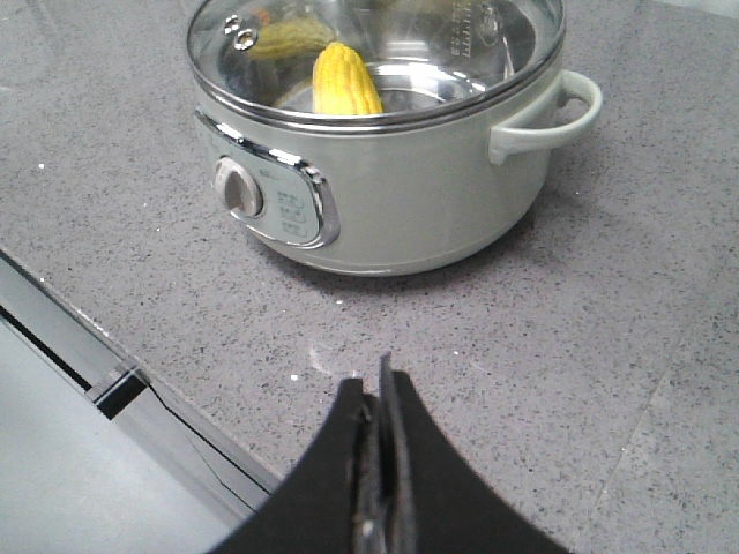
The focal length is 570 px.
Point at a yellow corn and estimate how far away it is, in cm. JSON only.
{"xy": [344, 91], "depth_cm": 39.4}
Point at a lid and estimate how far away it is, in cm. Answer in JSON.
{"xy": [440, 58], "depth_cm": 45.9}
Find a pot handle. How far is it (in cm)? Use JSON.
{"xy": [509, 139], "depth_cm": 30.4}
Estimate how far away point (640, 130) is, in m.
0.486
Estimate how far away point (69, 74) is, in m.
0.633
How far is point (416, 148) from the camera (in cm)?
29.8
